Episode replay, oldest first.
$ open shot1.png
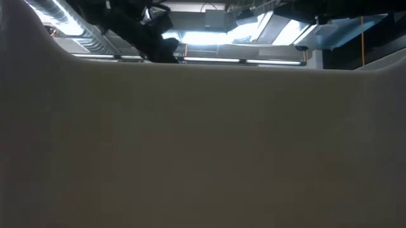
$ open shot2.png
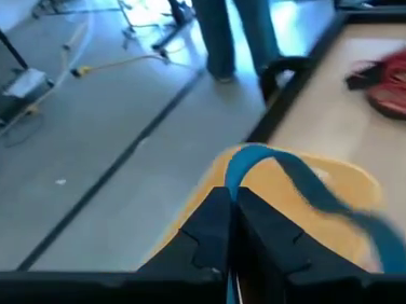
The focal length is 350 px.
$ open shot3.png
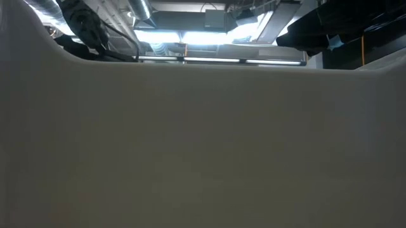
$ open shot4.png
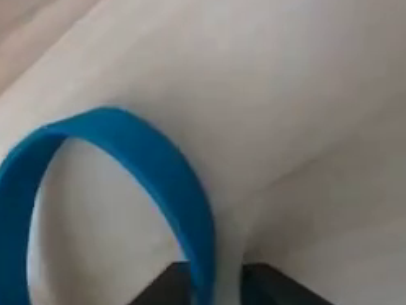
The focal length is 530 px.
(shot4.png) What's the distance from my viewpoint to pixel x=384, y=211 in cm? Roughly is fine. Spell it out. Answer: nine centimetres
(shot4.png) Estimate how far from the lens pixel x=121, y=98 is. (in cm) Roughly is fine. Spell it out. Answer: ten centimetres
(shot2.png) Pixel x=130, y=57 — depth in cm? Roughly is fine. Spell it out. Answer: two hundred eighty-five centimetres
